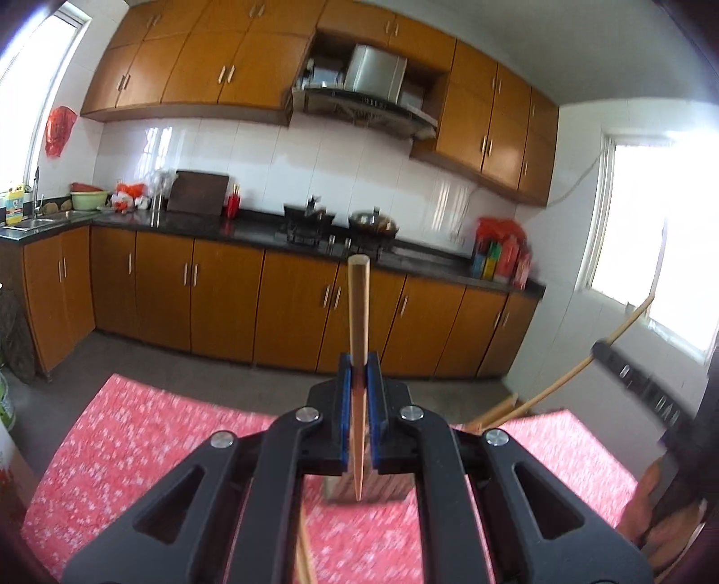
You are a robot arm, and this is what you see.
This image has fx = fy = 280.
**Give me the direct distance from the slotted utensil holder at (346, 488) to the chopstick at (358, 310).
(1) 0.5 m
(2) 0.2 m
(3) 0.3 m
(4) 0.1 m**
3

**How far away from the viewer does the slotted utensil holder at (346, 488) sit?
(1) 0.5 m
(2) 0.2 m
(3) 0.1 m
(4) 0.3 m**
4

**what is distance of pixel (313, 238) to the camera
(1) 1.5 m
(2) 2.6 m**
1

